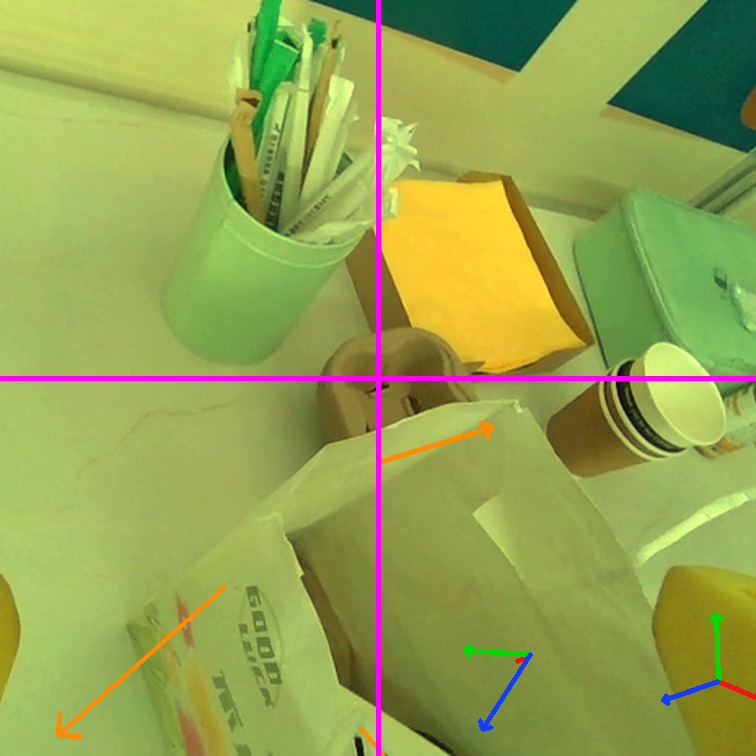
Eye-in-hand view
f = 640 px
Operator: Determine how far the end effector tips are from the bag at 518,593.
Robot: 198 mm
